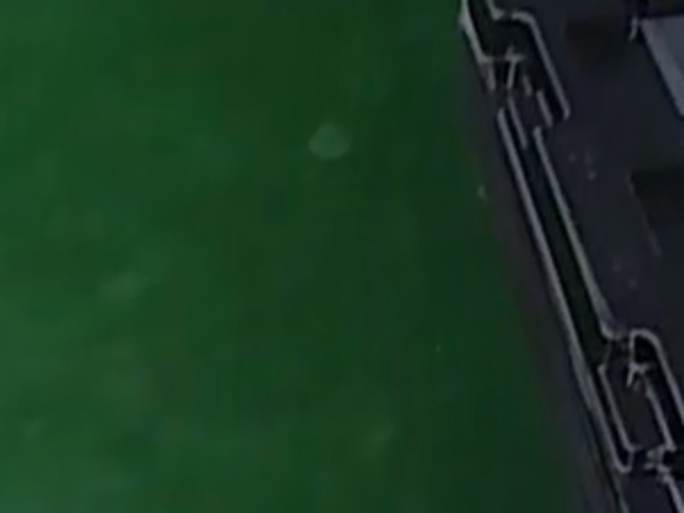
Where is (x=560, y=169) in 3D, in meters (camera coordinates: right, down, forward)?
(0.043, -0.017, 0.303)

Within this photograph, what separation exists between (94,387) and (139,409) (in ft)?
0.039

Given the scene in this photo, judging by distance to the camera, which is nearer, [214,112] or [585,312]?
[585,312]

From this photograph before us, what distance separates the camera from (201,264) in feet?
1.161

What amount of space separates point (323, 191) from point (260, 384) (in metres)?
0.061

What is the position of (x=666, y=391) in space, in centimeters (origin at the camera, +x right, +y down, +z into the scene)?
(5.5, 2.3, 25.5)

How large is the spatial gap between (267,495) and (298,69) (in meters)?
0.146

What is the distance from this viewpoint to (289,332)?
33.9cm

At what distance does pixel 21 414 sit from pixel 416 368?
0.272ft

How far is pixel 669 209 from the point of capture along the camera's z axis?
299 millimetres

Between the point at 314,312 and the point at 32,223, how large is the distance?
0.254 ft

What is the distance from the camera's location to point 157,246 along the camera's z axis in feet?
1.182

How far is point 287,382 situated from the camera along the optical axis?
0.329 m

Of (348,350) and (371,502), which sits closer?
(371,502)

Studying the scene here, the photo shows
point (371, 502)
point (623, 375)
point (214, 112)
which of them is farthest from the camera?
point (214, 112)

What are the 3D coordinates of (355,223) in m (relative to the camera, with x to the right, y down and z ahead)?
(0.003, -0.008, 0.361)

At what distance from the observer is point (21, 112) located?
0.399 meters

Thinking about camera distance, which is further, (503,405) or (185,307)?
(185,307)

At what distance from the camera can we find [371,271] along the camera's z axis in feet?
1.135

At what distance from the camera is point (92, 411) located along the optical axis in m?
0.321

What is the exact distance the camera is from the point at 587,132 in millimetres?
307

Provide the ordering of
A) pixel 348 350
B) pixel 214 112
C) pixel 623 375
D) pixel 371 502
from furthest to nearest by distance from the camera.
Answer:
pixel 214 112, pixel 348 350, pixel 371 502, pixel 623 375

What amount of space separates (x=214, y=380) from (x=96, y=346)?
2.9cm
